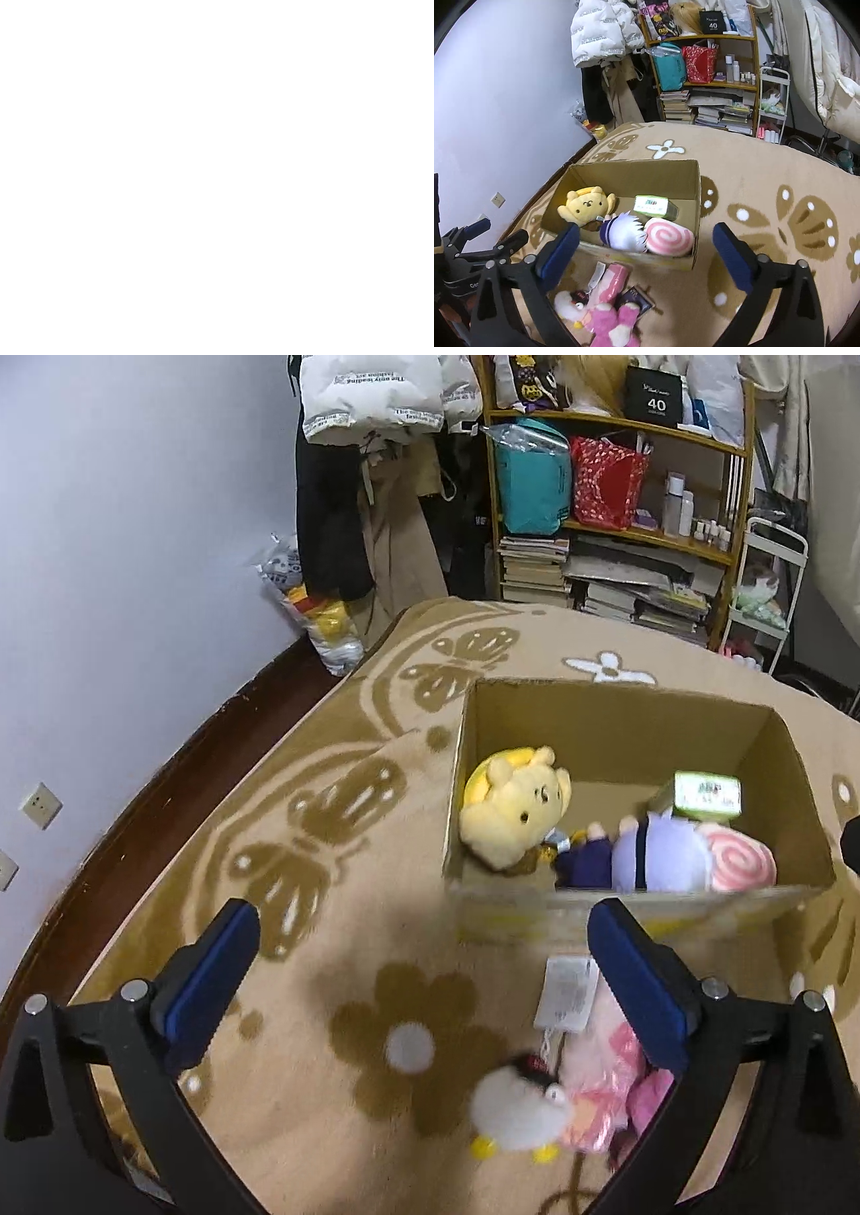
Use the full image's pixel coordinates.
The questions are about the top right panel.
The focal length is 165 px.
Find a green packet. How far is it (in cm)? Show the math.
Pixel: (653, 207)
Edge pixels: (654, 217), (658, 197)
Size in the image = sqrt((658 - 654)^2 + (217 - 197)^2) = 20 px
Actual size: about 3.1 cm
Depth = focal length * actual size / size in the image = 165 * 3.1 / 20 = 25.6 cm
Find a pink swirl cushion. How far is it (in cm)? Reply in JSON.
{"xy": [668, 238], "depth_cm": 22.2}
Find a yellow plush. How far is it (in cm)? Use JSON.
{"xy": [586, 207], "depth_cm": 28.0}
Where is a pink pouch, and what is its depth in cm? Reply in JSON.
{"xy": [613, 277], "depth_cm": 22.4}
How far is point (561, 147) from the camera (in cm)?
116.1
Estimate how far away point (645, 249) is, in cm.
22.2
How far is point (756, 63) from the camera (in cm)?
60.6
